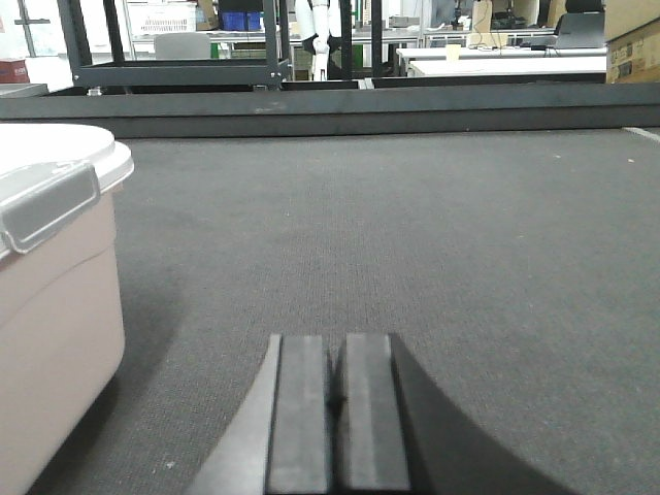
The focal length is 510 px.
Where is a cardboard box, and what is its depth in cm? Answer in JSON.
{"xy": [633, 54], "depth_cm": 94.8}
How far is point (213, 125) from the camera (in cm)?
93.3
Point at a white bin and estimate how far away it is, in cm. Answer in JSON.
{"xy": [60, 308], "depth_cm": 25.6}
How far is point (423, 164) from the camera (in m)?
0.744
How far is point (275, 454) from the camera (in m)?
0.078
